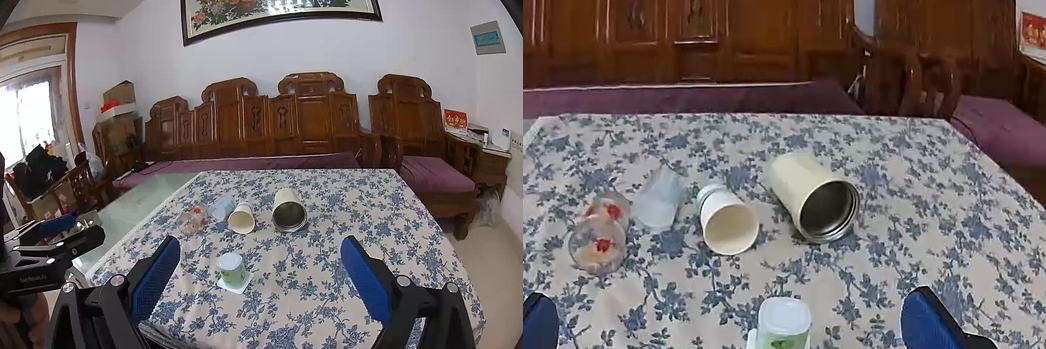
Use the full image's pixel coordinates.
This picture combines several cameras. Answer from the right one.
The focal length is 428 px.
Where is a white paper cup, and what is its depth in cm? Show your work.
Pixel: (727, 220)
Edges: (700, 224), (755, 213)
Span in pixels = √((755 − 700)² + (224 − 213)²) = 56 px
Physical span ≈ 6.9 cm
Depth = focal length × physical span / span in pixels = 428 × 6.9 / 56 = 52.7 cm
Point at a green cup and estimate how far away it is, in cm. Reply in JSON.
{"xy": [782, 328], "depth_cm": 34.7}
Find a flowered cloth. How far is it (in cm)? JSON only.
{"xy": [941, 230], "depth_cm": 57.9}
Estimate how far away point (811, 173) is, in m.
0.55
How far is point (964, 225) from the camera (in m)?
0.59
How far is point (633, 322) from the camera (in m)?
0.42
